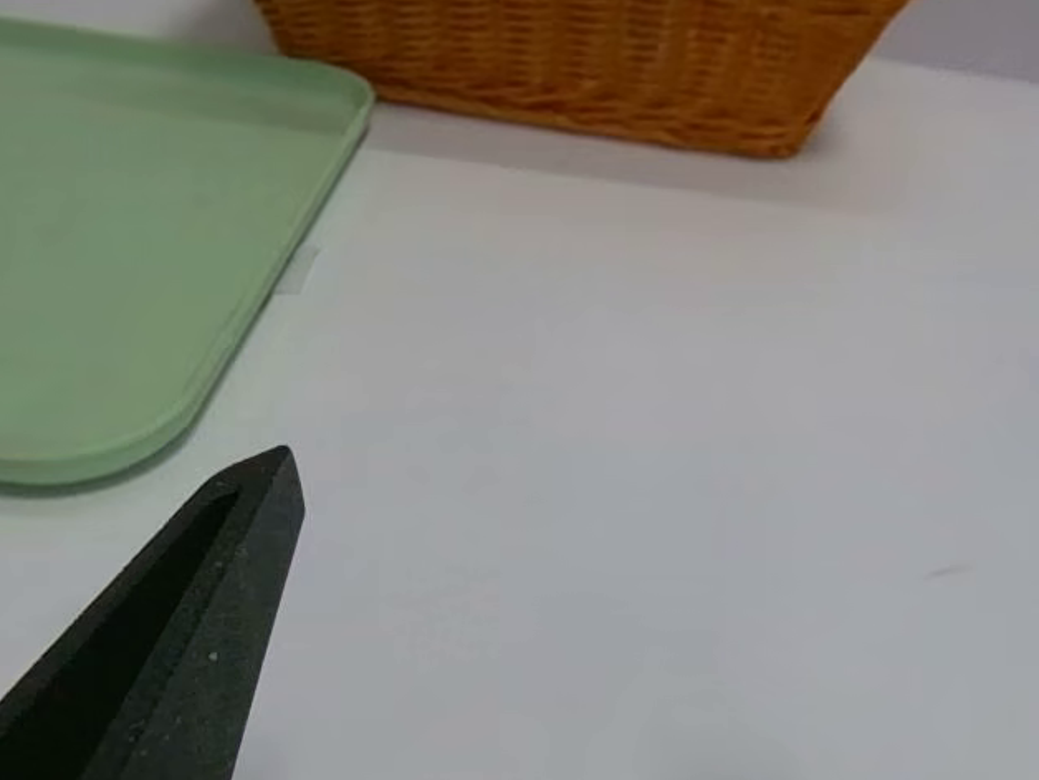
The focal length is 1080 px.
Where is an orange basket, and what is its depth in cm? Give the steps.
Pixel: (601, 28)
Opposite edges: (277, 40), (874, 40)
Span in pixels = 874 − 277 = 597 px
Real span ≈ 23.9 cm
Depth = focal length × real span ÷ span in pixels = 1080 × 23.9 ÷ 597 = 43.2 cm
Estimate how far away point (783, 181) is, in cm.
44.6
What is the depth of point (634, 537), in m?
0.27
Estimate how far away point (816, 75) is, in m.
0.42
